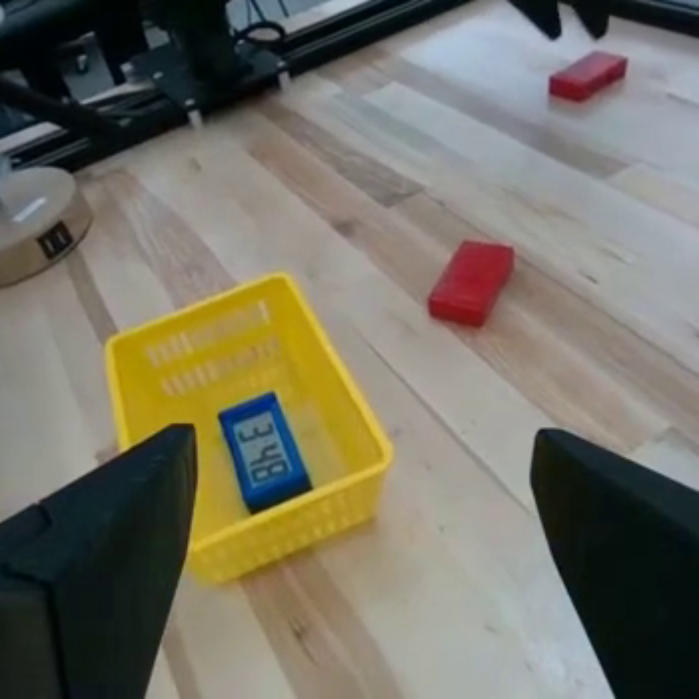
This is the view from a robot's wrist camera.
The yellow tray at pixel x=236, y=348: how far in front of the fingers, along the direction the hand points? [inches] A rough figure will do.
It's 11 in.

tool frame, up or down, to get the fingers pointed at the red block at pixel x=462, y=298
Move down.

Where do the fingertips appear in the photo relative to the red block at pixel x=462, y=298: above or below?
In the photo, the fingertips are below the red block at pixel x=462, y=298.

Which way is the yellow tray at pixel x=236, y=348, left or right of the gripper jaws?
The yellow tray at pixel x=236, y=348? left.

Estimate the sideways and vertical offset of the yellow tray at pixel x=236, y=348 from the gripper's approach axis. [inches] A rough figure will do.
Go 2 in left and 3 in down.

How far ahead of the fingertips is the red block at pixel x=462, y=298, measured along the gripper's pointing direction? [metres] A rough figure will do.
Looks like 0.28 m.

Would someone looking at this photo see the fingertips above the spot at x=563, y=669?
Yes.

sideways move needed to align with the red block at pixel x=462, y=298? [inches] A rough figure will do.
I'd say 3 in right.

